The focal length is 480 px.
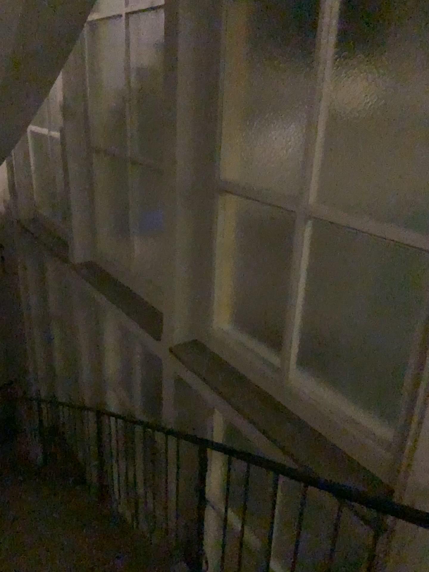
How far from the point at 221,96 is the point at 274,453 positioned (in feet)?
5.72

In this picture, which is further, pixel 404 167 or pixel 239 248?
pixel 239 248

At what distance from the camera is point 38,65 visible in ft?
8.59

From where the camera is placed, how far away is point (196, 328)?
290 cm

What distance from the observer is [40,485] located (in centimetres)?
450

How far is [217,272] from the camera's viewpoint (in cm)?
289

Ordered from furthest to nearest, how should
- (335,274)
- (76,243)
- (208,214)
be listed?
(76,243) > (208,214) > (335,274)

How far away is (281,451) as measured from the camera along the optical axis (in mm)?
2148

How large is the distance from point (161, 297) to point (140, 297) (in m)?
0.66

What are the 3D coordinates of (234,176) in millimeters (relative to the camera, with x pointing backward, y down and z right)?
(-2549, -552, 112)

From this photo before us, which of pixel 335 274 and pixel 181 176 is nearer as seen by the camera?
pixel 335 274

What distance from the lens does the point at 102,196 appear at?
3848mm

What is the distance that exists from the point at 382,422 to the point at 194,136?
5.39 feet

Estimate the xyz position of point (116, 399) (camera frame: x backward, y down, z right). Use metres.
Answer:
(-4.28, 1.08, -0.88)

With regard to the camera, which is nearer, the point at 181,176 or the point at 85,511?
the point at 181,176

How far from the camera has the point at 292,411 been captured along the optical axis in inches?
90.0

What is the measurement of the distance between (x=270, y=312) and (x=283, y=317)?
124 mm

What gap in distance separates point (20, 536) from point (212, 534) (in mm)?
1494

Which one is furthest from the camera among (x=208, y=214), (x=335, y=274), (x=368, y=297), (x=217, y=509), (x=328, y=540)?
(x=217, y=509)

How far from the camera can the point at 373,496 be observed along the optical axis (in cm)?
181

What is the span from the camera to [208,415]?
3076 mm

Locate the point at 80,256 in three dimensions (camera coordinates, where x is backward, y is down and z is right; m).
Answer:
(-4.22, -0.20, -1.18)

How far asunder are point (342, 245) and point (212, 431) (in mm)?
1688
